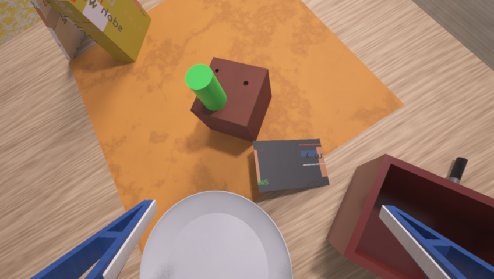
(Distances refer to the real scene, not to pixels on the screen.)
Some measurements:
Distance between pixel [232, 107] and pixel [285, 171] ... 0.098 metres
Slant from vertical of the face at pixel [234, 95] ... 90 deg
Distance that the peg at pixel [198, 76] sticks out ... 0.050 metres
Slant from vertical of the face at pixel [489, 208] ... 1 deg
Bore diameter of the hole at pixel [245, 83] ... 0.006 metres
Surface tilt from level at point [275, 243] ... 27 deg
